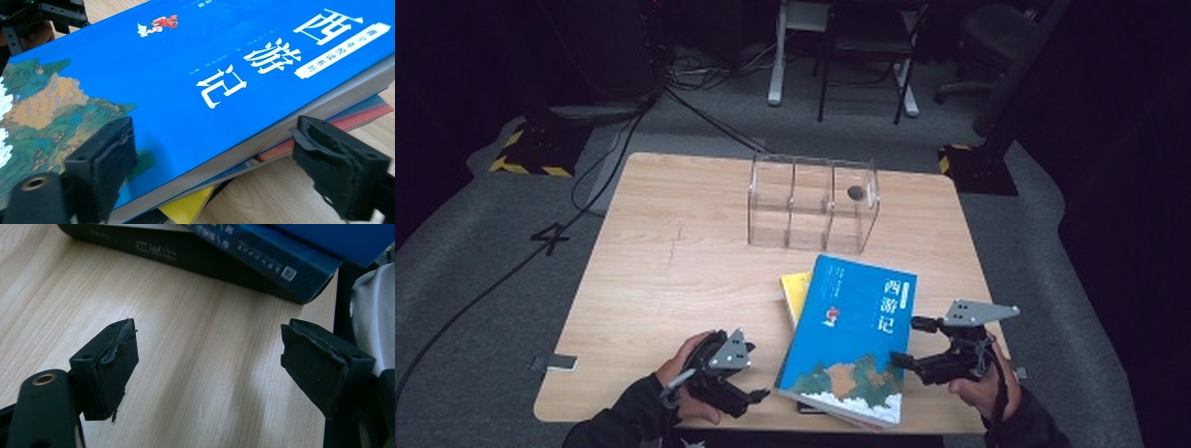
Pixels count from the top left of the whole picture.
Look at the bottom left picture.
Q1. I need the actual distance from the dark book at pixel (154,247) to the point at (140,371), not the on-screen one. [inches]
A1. 3.6 in

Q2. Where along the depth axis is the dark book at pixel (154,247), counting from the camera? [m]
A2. 0.150 m

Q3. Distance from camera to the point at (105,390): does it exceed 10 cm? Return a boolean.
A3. false

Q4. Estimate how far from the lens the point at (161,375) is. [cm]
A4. 12.8 cm

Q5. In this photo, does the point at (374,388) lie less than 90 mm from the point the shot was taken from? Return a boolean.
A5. true

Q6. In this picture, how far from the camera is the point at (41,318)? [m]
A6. 0.143 m

